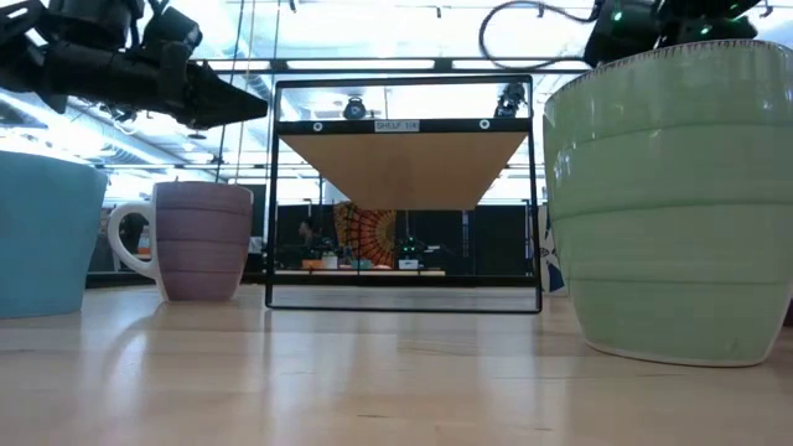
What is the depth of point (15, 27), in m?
0.382
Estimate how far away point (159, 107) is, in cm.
44.2
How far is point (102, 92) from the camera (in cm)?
42.1
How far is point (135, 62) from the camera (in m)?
0.423
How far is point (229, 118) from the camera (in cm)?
49.7
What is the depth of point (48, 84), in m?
0.403
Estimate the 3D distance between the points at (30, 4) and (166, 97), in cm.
16.7
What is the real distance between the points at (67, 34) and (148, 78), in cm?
9.1
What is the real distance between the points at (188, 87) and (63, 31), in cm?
14.1
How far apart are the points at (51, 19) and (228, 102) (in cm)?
18.2
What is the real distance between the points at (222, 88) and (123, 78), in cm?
9.5
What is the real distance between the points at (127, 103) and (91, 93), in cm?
3.4
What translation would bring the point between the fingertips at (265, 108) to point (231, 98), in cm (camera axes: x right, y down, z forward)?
-2.5, 0.1, -4.1
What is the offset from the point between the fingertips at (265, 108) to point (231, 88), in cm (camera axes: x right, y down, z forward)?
-2.5, -1.0, -4.3
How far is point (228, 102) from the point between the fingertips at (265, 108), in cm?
5.0
